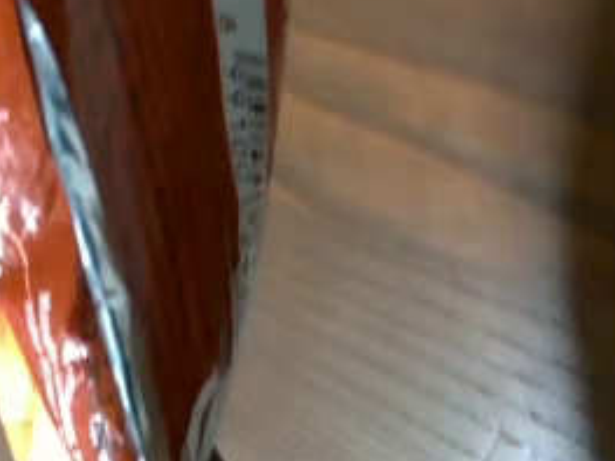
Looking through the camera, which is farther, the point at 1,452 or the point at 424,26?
the point at 1,452

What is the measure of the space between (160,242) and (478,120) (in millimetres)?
85

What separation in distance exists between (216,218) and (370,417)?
0.332ft

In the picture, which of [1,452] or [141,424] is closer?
[141,424]

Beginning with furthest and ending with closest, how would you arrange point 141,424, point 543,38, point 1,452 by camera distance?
1. point 1,452
2. point 543,38
3. point 141,424

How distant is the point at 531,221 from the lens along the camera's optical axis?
0.13m

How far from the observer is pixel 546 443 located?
135 mm

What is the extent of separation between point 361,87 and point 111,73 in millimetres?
94

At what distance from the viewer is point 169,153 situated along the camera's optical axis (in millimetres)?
65

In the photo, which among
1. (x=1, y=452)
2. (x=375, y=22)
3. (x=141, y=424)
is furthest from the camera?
(x=1, y=452)

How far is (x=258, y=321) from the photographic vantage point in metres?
0.18

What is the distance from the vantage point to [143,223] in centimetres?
6.4

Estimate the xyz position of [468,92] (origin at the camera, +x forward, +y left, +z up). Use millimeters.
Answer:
(137, -26, 23)

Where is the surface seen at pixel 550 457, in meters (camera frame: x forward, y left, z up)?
(0.135, -0.038, -0.037)

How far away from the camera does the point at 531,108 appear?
13.1 centimetres

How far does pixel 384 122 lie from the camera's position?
0.15 m

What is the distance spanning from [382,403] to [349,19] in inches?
2.96

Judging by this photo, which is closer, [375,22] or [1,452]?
[375,22]

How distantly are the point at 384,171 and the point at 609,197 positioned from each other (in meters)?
0.04

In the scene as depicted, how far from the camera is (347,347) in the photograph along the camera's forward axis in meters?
0.16

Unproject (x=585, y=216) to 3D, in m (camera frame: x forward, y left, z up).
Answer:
(0.127, -0.041, 0.002)

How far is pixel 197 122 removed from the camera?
0.220 ft
